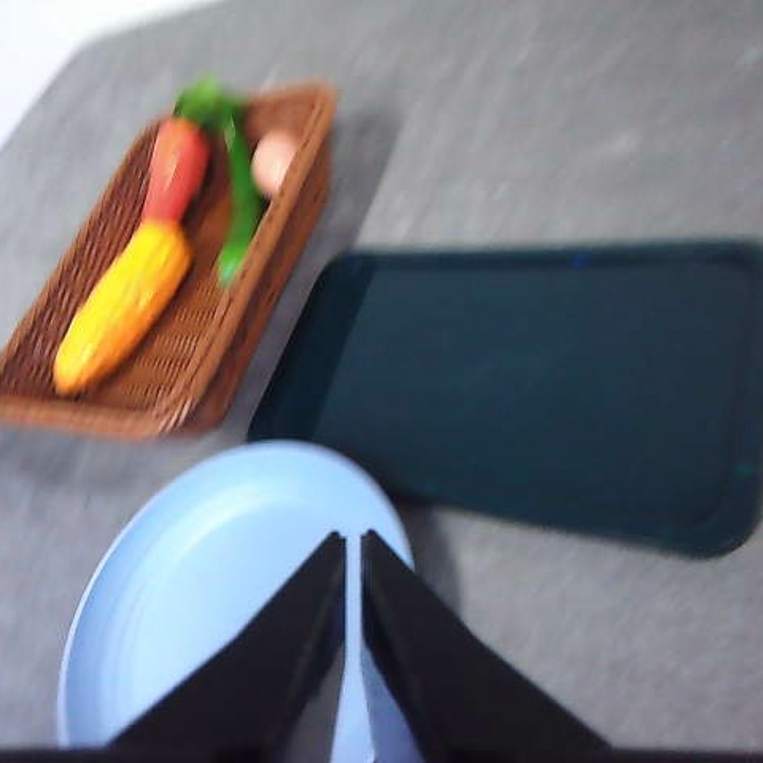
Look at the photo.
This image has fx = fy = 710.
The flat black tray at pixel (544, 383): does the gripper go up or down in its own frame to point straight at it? down
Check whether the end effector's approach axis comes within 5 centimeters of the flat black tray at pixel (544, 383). no
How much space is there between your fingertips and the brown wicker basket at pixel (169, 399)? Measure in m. around 0.286 meters
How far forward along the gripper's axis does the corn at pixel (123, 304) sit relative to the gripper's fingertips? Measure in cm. around 37.0 centimeters
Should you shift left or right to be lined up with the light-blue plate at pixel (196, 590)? left
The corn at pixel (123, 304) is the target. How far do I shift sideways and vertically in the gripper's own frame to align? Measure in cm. left: 15.4 centimeters, then down: 5.7 centimeters
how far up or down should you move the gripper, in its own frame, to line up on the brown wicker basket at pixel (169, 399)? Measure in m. down: 0.080 meters
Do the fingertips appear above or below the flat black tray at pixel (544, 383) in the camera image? below
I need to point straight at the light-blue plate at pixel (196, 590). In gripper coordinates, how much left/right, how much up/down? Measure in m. left: 0.084 meters, then down: 0.178 meters
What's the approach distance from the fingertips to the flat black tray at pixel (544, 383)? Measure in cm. around 22.5 centimeters
